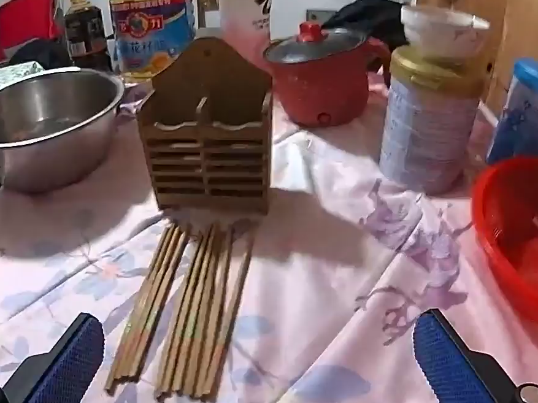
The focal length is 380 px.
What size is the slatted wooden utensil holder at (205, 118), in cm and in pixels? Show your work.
Real size ≈ 20.1 cm
Opposite edges: (201, 207), (208, 37)
Size in pixels = √((208 - 201)² + (207 - 37)²) = 170 px
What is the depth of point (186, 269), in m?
0.397
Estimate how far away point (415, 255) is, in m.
0.398
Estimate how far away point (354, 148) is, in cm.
56.2
